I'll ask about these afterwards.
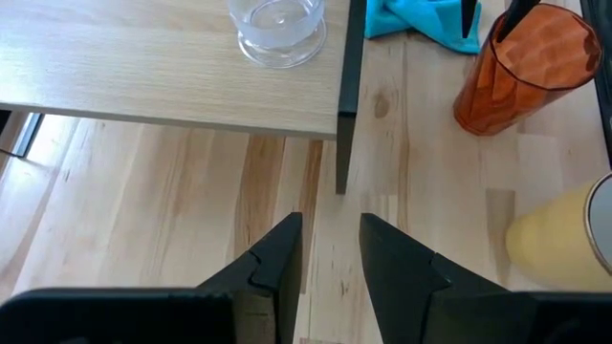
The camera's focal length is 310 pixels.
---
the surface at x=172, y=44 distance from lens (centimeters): 24.0
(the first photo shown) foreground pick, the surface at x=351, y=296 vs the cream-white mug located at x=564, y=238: cream-white mug located at x=564, y=238
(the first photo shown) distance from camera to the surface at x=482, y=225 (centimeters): 32.9
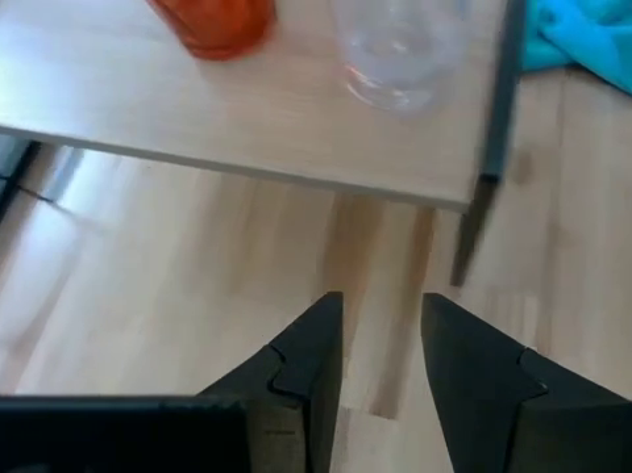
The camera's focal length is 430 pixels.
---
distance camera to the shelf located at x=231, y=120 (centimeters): 24.9
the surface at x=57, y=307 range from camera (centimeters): 39.1
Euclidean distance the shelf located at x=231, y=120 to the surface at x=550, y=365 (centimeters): 22.1
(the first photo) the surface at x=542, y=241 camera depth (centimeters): 26.1
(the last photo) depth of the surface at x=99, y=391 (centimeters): 35.4
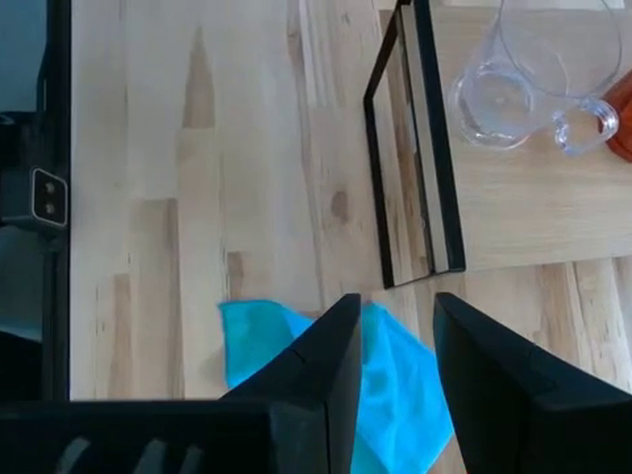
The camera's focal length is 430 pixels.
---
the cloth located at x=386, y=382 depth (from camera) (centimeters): 38.0
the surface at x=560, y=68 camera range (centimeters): 24.7
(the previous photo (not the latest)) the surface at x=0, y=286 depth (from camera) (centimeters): 40.9
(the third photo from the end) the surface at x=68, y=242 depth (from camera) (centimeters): 34.0
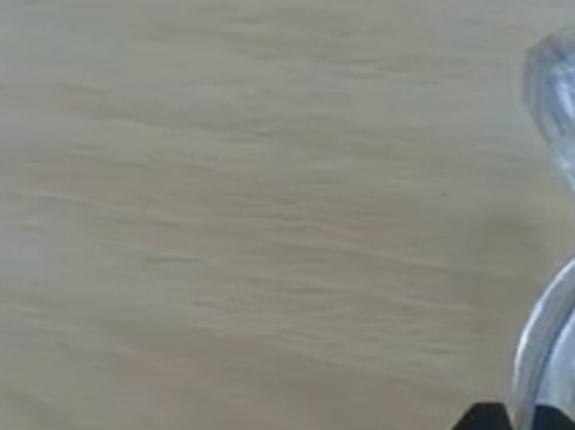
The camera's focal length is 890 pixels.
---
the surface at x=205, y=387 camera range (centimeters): 18.6
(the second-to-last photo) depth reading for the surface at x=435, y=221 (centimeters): 25.7
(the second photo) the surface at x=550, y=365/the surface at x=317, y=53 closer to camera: surface at x=550, y=365
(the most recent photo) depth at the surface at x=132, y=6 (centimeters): 19.5
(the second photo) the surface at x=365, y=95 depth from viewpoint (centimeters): 23.6
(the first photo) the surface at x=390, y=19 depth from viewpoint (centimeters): 40.3
